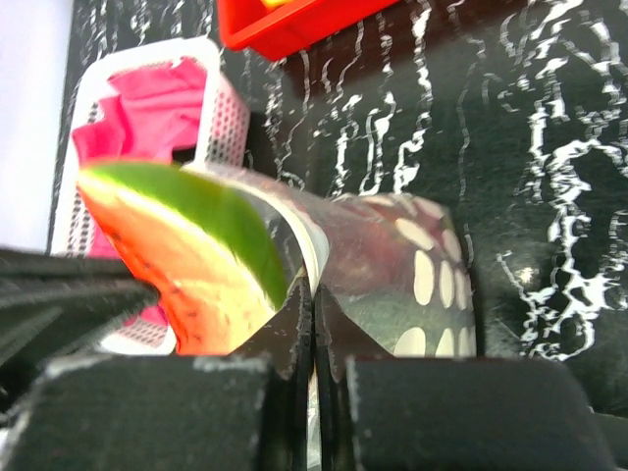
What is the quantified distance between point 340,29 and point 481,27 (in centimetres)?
15.5

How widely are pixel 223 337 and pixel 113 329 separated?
4.8cm

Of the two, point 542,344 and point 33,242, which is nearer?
point 542,344

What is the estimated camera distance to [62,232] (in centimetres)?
51.8

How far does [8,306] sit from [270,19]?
0.364 m

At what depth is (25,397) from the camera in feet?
0.543

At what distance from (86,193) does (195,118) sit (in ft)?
1.215

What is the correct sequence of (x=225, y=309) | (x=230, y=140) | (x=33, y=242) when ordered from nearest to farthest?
(x=225, y=309) → (x=230, y=140) → (x=33, y=242)

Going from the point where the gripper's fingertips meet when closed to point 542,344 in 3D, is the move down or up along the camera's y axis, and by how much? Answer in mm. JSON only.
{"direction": "down", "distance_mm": 67}

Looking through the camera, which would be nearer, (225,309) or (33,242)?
(225,309)

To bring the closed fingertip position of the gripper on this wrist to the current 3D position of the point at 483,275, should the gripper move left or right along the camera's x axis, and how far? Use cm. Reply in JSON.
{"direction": "right", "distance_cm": 14.9}

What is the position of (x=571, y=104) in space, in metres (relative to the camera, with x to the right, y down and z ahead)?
(0.213, -0.113, 0.318)

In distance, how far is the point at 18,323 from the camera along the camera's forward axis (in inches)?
5.71

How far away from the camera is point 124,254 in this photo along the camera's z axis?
159 millimetres

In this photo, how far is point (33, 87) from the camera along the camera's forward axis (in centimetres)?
75.9

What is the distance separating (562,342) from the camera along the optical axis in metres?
0.307

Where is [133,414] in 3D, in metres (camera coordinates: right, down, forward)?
(-0.015, 0.014, 0.031)

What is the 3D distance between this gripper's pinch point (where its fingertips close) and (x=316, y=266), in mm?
17

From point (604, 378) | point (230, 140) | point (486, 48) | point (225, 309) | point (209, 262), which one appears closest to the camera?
point (209, 262)

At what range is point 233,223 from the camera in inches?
5.93

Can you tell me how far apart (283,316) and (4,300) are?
0.111m

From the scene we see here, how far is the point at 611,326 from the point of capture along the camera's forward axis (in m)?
0.292

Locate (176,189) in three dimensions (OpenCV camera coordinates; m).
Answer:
(-0.051, -0.018, 0.139)

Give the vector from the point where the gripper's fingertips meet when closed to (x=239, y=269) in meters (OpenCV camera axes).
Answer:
(-0.029, -0.008, 0.001)

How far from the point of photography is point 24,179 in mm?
749

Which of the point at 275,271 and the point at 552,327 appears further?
the point at 552,327

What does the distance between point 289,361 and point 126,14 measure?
31.69 inches
